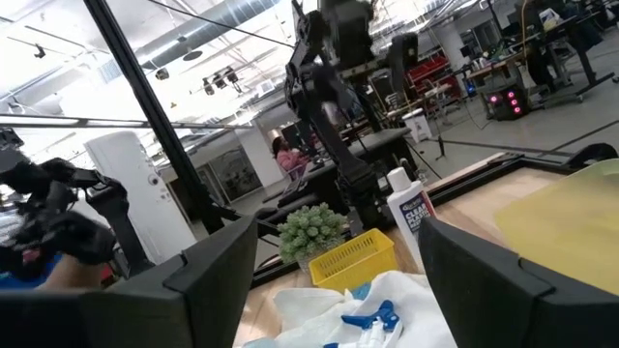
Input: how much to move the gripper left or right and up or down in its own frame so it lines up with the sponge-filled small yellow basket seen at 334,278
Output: Right 1.1 in; down 11.5 in.
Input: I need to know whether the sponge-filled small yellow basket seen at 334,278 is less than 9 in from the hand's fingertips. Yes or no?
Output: No.
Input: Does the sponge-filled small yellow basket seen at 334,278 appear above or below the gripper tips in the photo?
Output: Below.
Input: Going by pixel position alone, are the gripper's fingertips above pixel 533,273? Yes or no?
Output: Yes.
